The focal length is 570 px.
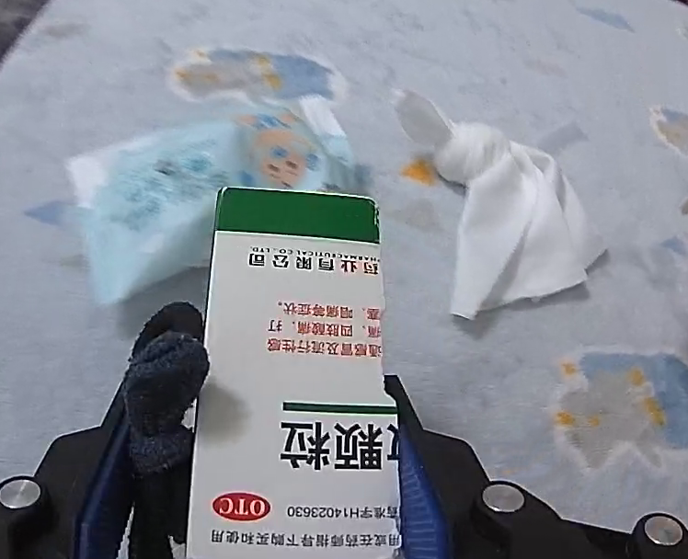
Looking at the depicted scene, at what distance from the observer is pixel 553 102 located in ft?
1.023

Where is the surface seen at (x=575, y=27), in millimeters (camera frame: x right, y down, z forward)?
(188, -191, 385)

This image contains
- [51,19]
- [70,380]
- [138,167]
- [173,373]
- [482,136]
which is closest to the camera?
[173,373]

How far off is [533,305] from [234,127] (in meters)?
0.138

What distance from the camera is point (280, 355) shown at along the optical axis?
10.7 cm

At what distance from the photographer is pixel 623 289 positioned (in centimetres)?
23.7

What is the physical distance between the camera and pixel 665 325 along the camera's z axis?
23.0 cm

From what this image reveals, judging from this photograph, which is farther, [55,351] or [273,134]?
[273,134]

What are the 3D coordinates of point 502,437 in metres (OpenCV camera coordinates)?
(0.057, 0.055, 0.188)

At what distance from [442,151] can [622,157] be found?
0.429 ft

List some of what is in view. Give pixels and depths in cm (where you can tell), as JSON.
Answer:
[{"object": "green end band", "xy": [298, 214]}, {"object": "crumpled white tissue", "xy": [510, 220], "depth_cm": 22.8}, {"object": "pale blue wet-wipe packet", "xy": [170, 201], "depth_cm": 18.6}]

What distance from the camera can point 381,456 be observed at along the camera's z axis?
0.101 m

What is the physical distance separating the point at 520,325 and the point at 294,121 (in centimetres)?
12.0

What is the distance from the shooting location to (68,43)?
27.4cm

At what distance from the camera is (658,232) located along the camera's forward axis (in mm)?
264

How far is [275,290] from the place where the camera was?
113 millimetres

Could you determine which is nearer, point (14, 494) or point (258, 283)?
point (14, 494)

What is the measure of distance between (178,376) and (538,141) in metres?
0.250
